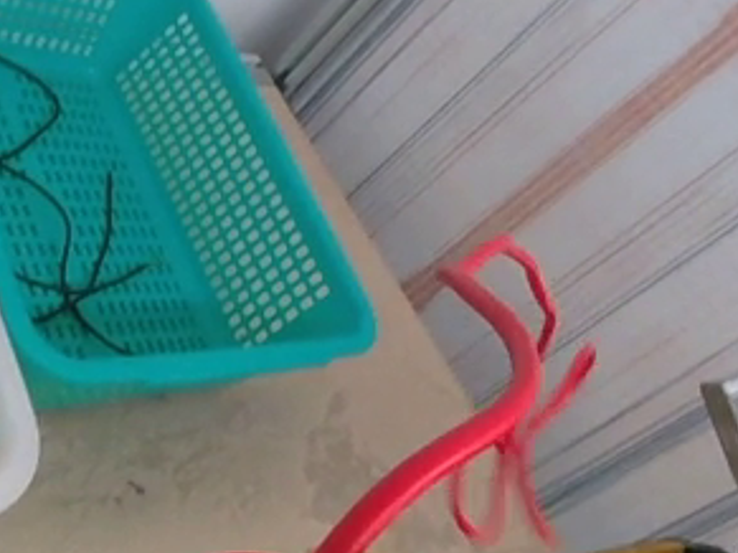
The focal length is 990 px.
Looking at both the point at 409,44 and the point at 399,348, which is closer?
the point at 399,348

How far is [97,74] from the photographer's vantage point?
0.751 meters

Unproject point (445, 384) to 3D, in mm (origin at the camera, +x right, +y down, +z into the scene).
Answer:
(62, 90, 845)

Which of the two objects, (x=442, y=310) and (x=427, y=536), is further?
(x=442, y=310)

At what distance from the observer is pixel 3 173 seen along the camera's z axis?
626mm

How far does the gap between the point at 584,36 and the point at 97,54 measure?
40.4 centimetres

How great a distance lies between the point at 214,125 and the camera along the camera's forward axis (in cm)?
70.4

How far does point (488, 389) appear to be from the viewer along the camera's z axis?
3.037 ft

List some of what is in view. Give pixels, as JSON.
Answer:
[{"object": "black wire", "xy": [74, 292]}, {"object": "red cable", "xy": [376, 513]}]

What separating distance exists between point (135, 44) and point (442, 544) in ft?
1.435

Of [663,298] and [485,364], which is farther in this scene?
[485,364]

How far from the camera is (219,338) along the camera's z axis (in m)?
0.676

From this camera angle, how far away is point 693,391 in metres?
0.822

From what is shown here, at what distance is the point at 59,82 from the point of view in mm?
720

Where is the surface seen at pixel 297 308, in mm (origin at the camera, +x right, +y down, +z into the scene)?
(-48, 21, 654)

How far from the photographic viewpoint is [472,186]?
915 mm

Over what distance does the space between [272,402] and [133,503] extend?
151mm

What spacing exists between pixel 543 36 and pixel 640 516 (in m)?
0.414
